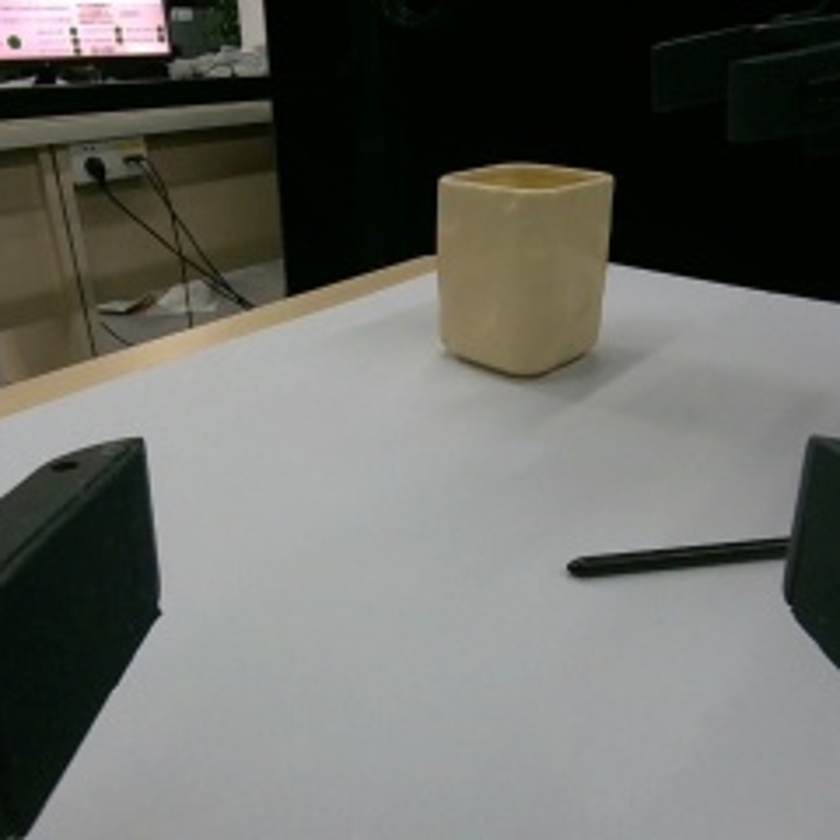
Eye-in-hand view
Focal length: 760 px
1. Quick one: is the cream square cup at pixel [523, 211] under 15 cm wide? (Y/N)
Y
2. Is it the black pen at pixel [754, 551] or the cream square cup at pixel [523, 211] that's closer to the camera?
Comparing how far the black pen at pixel [754, 551] and the cream square cup at pixel [523, 211] are from the camera, the nearer is the black pen.
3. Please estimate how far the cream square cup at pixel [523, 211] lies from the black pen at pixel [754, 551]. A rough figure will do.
Going straight from the cream square cup at pixel [523, 211] to the black pen at pixel [754, 551] covers 21 cm.
